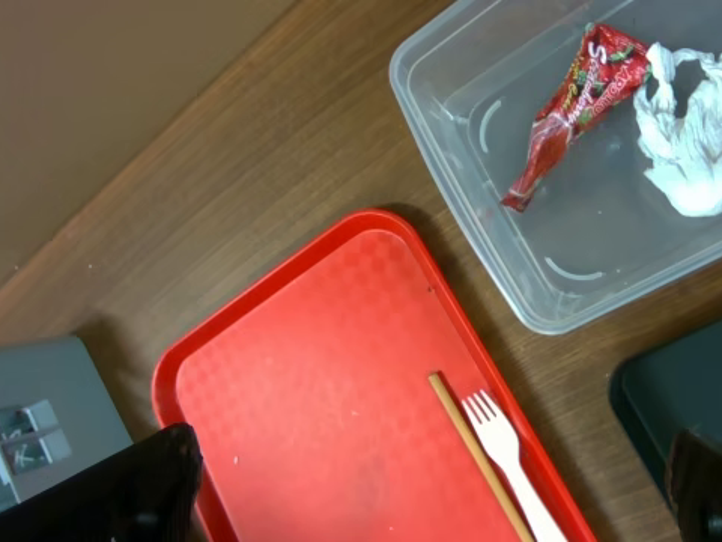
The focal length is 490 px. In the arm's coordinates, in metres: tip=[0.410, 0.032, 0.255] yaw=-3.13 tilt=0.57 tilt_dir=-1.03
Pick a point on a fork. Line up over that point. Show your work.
Fork: at (489, 422)
Spot straight below the gripper: (550, 339)
Gap right in the image ≈ -0.043 m
Gap up in the image ≈ -0.061 m
Image right, in the arm's axes = (cos(yaw), sin(yaw)) = (cos(-3.13), sin(-3.13)) = (-1.000, -0.012)
Image up, in the arm's axes = (-sin(yaw), cos(yaw)) = (0.012, -1.000)
Move = gap right × image right + gap up × image up = -0.043 × (-1.000, -0.012) + (-0.061) × (0.012, -1.000) = (0.042, 0.062) m
Goal = tip + move = (0.410, 0.032) + (0.042, 0.062) = (0.452, 0.094) m
Distance to move = √(0.042² + 0.062²) = 0.075 m
Lined up to begin with (within 0.02 m)? 0.075 ≥ 0.02, so no
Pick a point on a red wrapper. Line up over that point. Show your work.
Red wrapper: at (606, 76)
Spot straight below the gripper: (550, 339)
Gap right in the image ≈ 0.041 m
Gap up in the image ≈ 0.177 m
Image right, in the arm's axes = (cos(yaw), sin(yaw)) = (cos(-3.13), sin(-3.13)) = (-1.000, -0.012)
Image up, in the arm's axes = (-sin(yaw), cos(yaw)) = (0.012, -1.000)
Move = gap right × image right + gap up × image up = 0.041 × (-1.000, -0.012) + 0.177 × (0.012, -1.000) = (-0.039, -0.177) m
Goal = tip + move = (0.410, 0.032) + (-0.039, -0.177) = (0.371, -0.145) m
Distance to move = √((-0.039)² + (-0.177)²) = 0.181 m
Lined up to begin with (within 0.02 m)? 0.181 ≥ 0.02, so no
